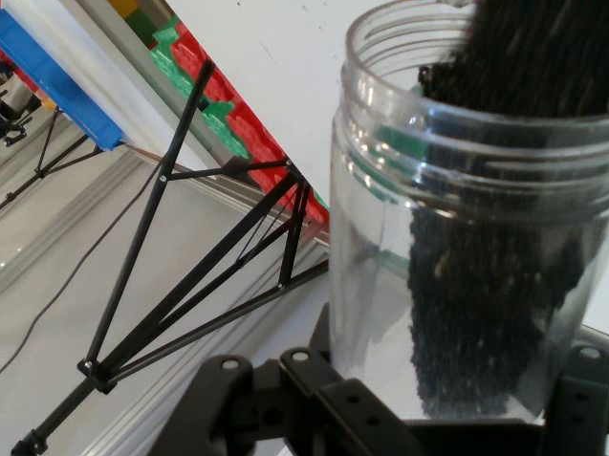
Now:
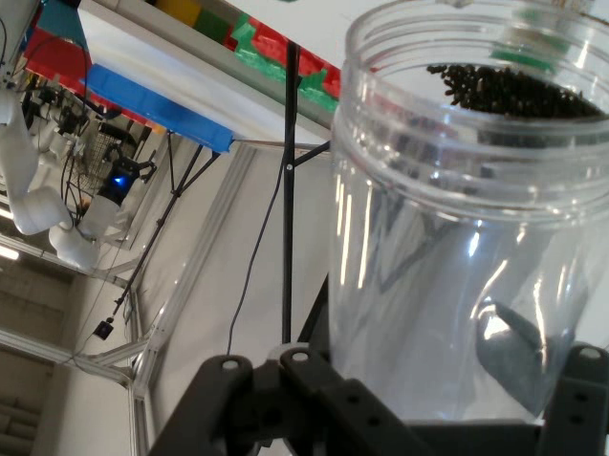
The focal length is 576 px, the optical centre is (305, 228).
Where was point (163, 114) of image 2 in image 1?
[57, 88]
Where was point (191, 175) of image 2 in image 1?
[64, 161]
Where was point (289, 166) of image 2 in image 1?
[162, 178]
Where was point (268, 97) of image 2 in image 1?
[169, 108]
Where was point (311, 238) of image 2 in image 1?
[163, 265]
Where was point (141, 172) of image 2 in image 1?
[8, 134]
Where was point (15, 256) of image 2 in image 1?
out of view
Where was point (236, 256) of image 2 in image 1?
[79, 259]
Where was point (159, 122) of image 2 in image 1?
[49, 95]
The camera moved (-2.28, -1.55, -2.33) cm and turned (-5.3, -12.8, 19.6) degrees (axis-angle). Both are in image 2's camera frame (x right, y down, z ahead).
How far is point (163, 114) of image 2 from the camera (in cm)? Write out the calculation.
In image 1: (57, 88)
Lens distortion: small
Corrected for the turn = (57, 88) rotated by (5.3, 12.8, -19.6) degrees = (154, 110)
Parallax in x = 154 - 163 = -9 px, too small to triangulate
Estimated depth ≈ 221.3 cm
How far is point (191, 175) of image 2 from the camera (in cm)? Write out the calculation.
In image 1: (64, 161)
Lens distortion: small
Corrected for the turn = (64, 161) rotated by (5.3, 12.8, -19.6) degrees = (184, 173)
Parallax in x = 184 - 191 = -7 px, too small to triangulate
Estimated depth ≈ 359.0 cm
